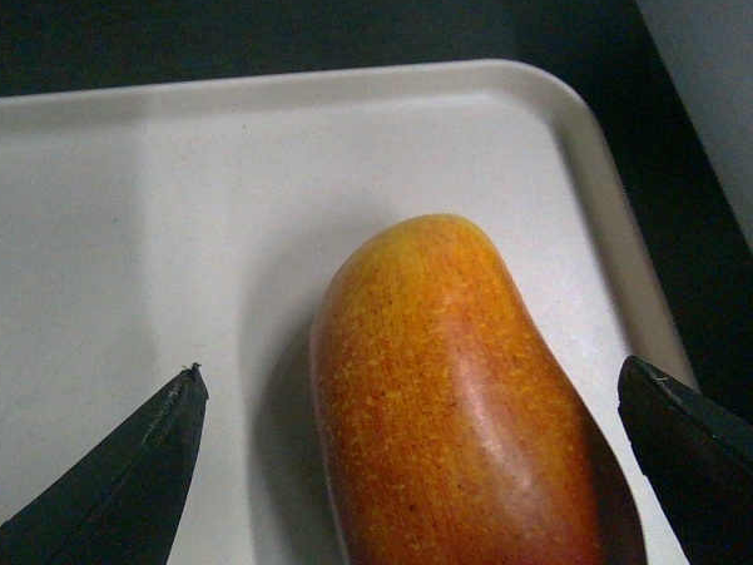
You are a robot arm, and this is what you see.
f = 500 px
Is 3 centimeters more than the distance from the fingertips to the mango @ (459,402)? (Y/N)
Y
